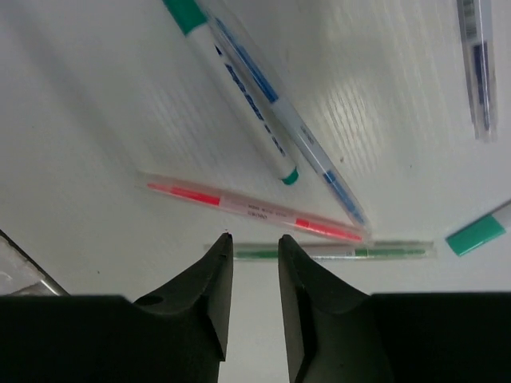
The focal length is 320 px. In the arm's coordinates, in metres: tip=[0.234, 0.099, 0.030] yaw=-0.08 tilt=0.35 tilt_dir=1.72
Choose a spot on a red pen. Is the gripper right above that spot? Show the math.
Red pen: at (255, 209)
Going straight down, the gripper lands at: (262, 191)
Gap right in the picture ≈ -0.004 m
Gap up in the picture ≈ -0.010 m
Picture right, in the arm's axes = (cos(yaw), sin(yaw)) = (cos(-0.08), sin(-0.08)) = (0.997, -0.080)
Picture up, in the arm's axes = (-sin(yaw), cos(yaw)) = (0.080, 0.997)
Move = gap right × picture right + gap up × picture up = -0.004 × (0.997, -0.080) + (-0.010) × (0.080, 0.997) = (-0.005, -0.010) m
Goal = tip + move = (0.234, 0.099) + (-0.005, -0.010) = (0.229, 0.089) m
Distance to move = √((-0.005)² + (-0.010)²) = 0.011 m
Lined up (within 0.02 m)? 0.011 < 0.02, so yes
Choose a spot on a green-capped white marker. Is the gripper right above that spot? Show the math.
Green-capped white marker: at (239, 80)
Going straight down, the gripper lands at: (262, 191)
Gap right in the picture ≈ -0.011 m
Gap up in the picture ≈ 0.065 m
Picture right, in the arm's axes = (cos(yaw), sin(yaw)) = (cos(-0.08), sin(-0.08)) = (0.997, -0.080)
Picture up, in the arm's axes = (-sin(yaw), cos(yaw)) = (0.080, 0.997)
Move = gap right × picture right + gap up × picture up = -0.011 × (0.997, -0.080) + 0.065 × (0.080, 0.997) = (-0.006, 0.066) m
Goal = tip + move = (0.234, 0.099) + (-0.006, 0.066) = (0.228, 0.165) m
Distance to move = √((-0.006)² + 0.066²) = 0.066 m
Lined up (within 0.02 m)? 0.066 ≥ 0.02, so no
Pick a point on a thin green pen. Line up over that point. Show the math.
Thin green pen: at (351, 251)
Going straight down, the gripper lands at: (262, 191)
Gap right in the picture ≈ 0.060 m
Gap up in the picture ≈ -0.042 m
Picture right, in the arm's axes = (cos(yaw), sin(yaw)) = (cos(-0.08), sin(-0.08)) = (0.997, -0.080)
Picture up, in the arm's axes = (-sin(yaw), cos(yaw)) = (0.080, 0.997)
Move = gap right × picture right + gap up × picture up = 0.060 × (0.997, -0.080) + (-0.042) × (0.080, 0.997) = (0.056, -0.047) m
Goal = tip + move = (0.234, 0.099) + (0.056, -0.047) = (0.290, 0.052) m
Distance to move = √(0.056² + (-0.047)²) = 0.073 m
Lined up to begin with (within 0.02 m)? 0.073 ≥ 0.02, so no
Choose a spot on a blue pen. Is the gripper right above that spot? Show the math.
Blue pen: at (327, 171)
Going straight down, the gripper lands at: (262, 191)
Gap right in the picture ≈ 0.037 m
Gap up in the picture ≈ 0.016 m
Picture right, in the arm's axes = (cos(yaw), sin(yaw)) = (cos(-0.08), sin(-0.08)) = (0.997, -0.080)
Picture up, in the arm's axes = (-sin(yaw), cos(yaw)) = (0.080, 0.997)
Move = gap right × picture right + gap up × picture up = 0.037 × (0.997, -0.080) + 0.016 × (0.080, 0.997) = (0.038, 0.013) m
Goal = tip + move = (0.234, 0.099) + (0.038, 0.013) = (0.272, 0.112) m
Distance to move = √(0.038² + 0.013²) = 0.040 m
Lined up (within 0.02 m)? 0.040 ≥ 0.02, so no
